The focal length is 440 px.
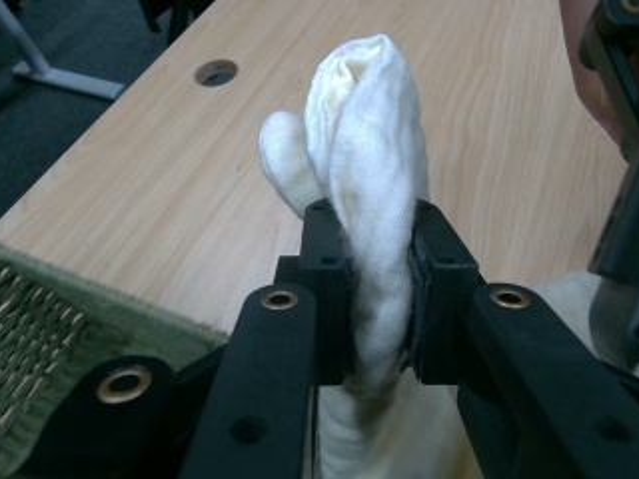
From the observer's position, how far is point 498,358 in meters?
0.063

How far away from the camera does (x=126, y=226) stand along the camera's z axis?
0.383 meters

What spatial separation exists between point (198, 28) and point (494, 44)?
14.06 inches

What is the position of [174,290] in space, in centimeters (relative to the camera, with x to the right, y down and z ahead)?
(-11.2, 4.0, 34.1)

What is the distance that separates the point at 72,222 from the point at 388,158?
0.378 metres

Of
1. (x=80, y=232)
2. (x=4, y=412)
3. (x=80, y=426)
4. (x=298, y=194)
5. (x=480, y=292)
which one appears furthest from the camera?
(x=80, y=232)

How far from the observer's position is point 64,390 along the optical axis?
303mm

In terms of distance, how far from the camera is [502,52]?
0.458 metres

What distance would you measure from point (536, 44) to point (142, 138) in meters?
0.429

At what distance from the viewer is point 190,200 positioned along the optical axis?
390 millimetres

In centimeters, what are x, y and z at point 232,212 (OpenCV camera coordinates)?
(-7.4, -2.3, 37.7)

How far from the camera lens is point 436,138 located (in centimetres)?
39.8

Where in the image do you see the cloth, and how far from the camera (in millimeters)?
[368, 200], 94 millimeters

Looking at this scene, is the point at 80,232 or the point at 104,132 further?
the point at 104,132

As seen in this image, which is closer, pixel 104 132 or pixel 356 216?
pixel 356 216

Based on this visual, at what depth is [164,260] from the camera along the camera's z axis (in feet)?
1.175

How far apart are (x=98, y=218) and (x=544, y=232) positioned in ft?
1.235

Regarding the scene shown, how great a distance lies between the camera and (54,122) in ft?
5.067
